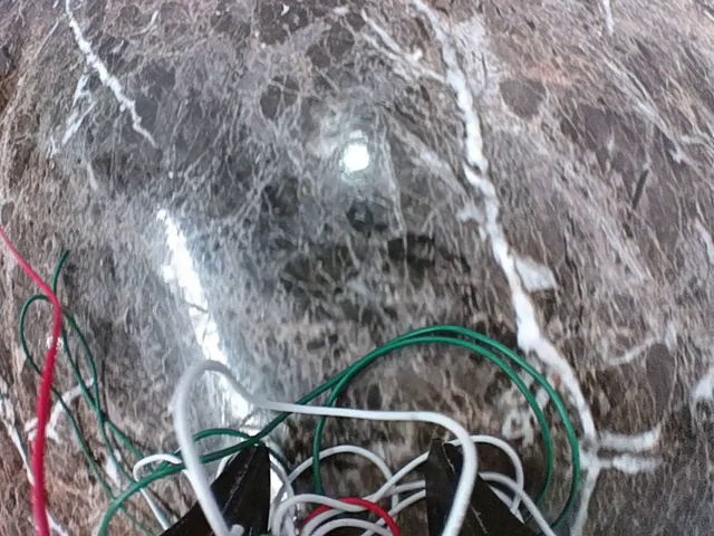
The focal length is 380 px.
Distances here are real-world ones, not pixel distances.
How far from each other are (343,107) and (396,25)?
42 mm

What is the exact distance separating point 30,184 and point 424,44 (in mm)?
204

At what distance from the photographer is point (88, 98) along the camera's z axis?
0.503ft

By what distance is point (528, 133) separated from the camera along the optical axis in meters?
0.106

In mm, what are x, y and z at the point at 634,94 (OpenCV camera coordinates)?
(102, -62, 100)

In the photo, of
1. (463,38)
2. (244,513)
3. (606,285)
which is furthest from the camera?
(463,38)

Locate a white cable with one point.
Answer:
(335,411)

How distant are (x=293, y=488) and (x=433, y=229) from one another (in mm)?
89

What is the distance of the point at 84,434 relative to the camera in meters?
0.123

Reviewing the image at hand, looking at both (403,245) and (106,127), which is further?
(106,127)

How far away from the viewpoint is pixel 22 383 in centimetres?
13.5

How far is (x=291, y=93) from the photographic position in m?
0.125

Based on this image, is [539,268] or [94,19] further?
[94,19]

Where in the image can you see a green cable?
(445, 327)

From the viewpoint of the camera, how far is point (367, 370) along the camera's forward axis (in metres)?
0.105

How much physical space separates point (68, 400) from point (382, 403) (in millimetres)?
132

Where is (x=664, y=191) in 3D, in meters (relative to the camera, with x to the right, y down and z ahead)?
(0.104, -0.025, 0.093)

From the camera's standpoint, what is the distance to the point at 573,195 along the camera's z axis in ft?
0.329

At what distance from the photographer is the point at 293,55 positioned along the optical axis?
0.128m
